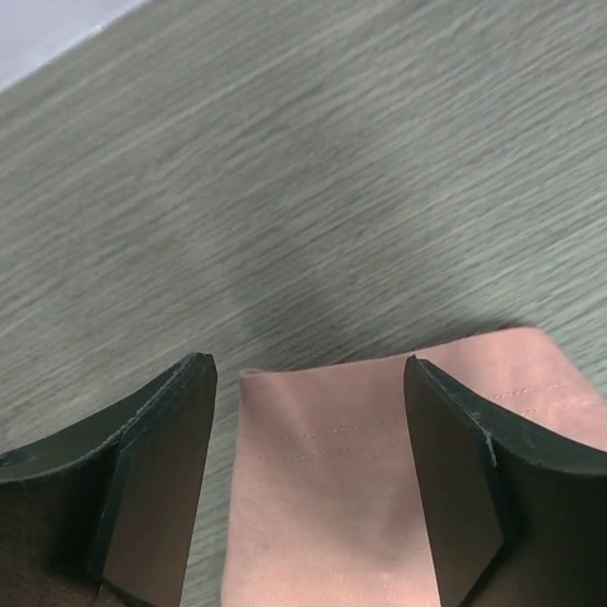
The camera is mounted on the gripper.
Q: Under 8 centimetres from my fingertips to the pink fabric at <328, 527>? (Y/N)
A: Y.
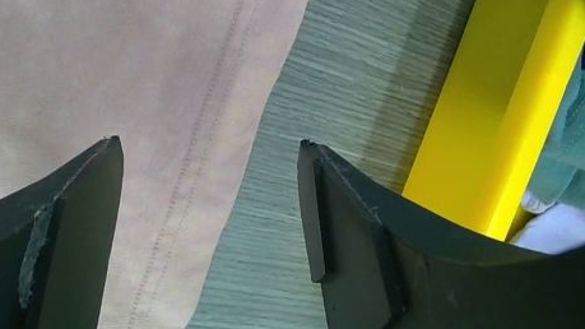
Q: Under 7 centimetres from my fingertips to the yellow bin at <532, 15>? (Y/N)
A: N.
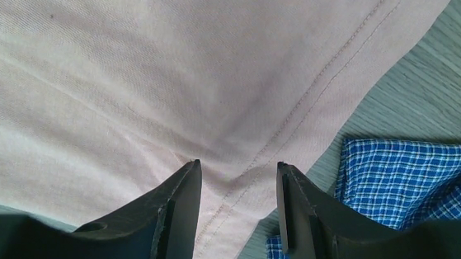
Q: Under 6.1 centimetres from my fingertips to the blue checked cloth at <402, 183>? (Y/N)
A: N.
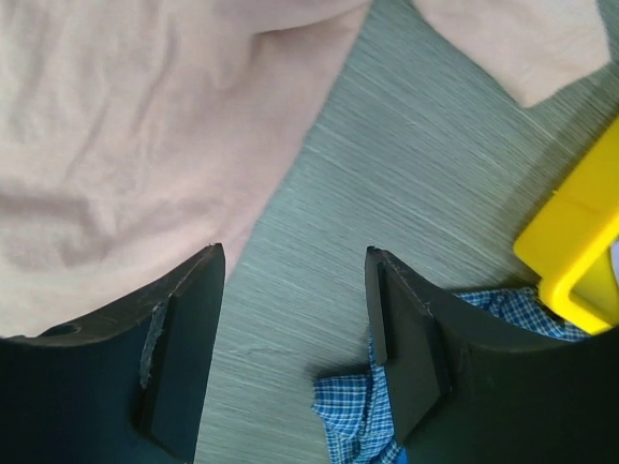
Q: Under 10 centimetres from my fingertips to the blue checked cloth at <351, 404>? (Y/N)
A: N.
